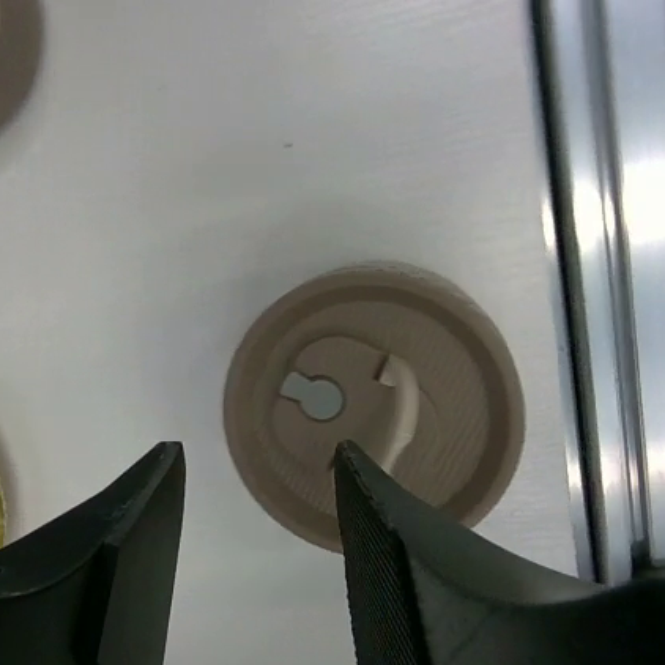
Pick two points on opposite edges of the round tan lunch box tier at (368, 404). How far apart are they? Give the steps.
True size: about 11.2 cm
Edges: (227, 431), (517, 376)
Apparent size = sqrt((517 - 227)^2 + (431 - 376)^2) = 295 px
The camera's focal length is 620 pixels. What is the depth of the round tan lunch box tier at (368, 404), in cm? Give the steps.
Depth = focal length * true size / apparent size = 620 * 11.2 / 295 = 23.5 cm
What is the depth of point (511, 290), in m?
0.271
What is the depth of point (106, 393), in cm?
33.8
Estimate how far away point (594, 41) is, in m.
0.238
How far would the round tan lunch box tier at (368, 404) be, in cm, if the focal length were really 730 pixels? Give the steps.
Depth = focal length * true size / apparent size = 730 * 11.2 / 295 = 27.7 cm
